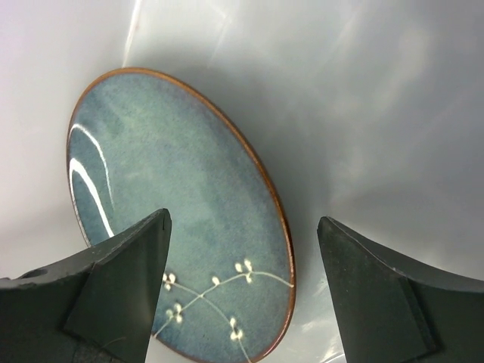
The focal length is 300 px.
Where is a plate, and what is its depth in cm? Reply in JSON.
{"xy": [152, 147], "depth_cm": 19.2}
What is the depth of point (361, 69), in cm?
12.5
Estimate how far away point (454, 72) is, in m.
0.11
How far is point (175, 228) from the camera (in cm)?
20.8
